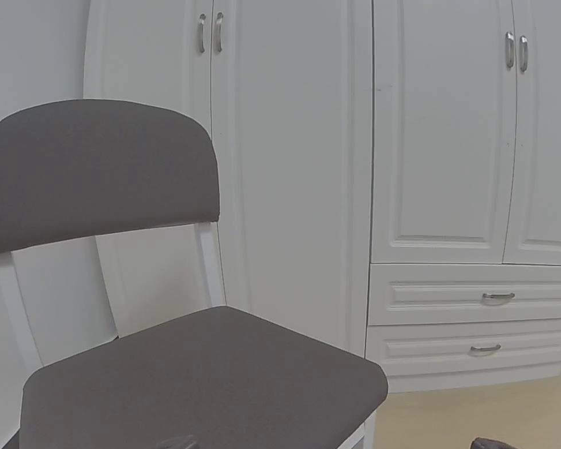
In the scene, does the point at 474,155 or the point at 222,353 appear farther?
the point at 474,155

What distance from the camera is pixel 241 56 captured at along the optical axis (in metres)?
0.734

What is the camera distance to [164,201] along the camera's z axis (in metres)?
0.492

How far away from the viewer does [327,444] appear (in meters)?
0.211

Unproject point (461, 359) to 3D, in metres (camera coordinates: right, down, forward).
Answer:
(0.566, 0.406, 0.757)

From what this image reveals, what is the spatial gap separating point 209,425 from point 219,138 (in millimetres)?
671

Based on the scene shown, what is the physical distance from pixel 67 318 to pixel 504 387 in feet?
5.079

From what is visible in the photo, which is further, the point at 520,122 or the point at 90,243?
the point at 90,243

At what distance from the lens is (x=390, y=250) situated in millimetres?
748

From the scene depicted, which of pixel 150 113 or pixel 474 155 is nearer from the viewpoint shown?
pixel 150 113

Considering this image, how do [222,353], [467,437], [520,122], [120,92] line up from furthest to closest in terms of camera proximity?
[120,92], [520,122], [467,437], [222,353]

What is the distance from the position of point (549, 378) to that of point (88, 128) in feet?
4.803

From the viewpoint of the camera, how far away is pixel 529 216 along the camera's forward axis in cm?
68.0

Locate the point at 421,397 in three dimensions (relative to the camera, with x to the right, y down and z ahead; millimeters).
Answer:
(444, 539, 772)

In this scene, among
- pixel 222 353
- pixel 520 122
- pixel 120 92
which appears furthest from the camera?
pixel 120 92

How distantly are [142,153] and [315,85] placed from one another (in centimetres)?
44.9

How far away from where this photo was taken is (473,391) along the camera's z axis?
2.460 ft

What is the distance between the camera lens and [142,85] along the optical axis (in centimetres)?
77.2

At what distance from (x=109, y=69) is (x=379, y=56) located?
713 millimetres

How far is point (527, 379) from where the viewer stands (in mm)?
732

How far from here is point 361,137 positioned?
2.374ft

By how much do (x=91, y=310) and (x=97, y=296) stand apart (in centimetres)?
6.6

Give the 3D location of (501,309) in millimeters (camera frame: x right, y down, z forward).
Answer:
(655, 225, 712)
